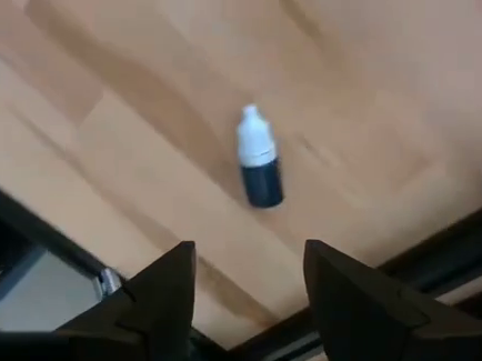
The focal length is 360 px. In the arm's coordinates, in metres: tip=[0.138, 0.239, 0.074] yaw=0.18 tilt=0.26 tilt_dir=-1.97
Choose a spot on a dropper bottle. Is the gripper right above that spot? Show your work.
Dropper bottle: pixel (258, 161)
Going straight down, the gripper lands at: (269, 155)
Error right in the picture: about -0.006 m
Error up in the picture: about -0.003 m
Picture right, in the arm's axes = (cos(yaw), sin(yaw)) = (cos(0.18), sin(0.18)) = (0.984, 0.179)
Picture up, in the arm's axes = (-sin(yaw), cos(yaw)) = (-0.179, 0.984)
Move = error right * picture right + error up * picture up = -0.006 * (0.984, 0.179) + (-0.003) * (-0.179, 0.984) = (-0.005, -0.004) m
Goal = tip + move = (0.138, 0.239) + (-0.005, -0.004) = (0.133, 0.235) m
Length of the move = sqrt((-0.005)^2 + (-0.004)^2) = 0.006 m
Lined up (within 0.02 m)? 0.006 < 0.02, so yes
